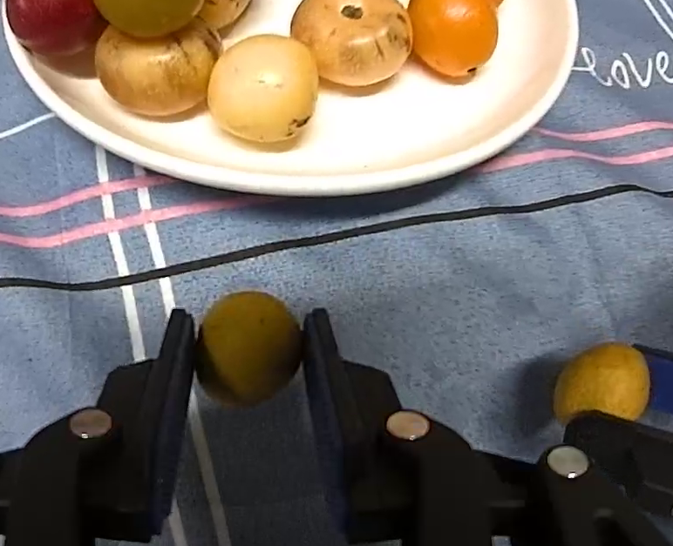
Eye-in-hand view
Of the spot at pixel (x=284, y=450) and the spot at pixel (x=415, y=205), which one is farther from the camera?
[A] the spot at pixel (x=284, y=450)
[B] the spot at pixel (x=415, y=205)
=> [B] the spot at pixel (x=415, y=205)
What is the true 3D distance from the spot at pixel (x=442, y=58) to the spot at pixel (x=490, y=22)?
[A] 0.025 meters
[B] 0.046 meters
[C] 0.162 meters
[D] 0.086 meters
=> [A] 0.025 meters
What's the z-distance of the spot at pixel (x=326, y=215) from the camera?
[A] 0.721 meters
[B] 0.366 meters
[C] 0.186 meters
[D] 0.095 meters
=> [C] 0.186 meters
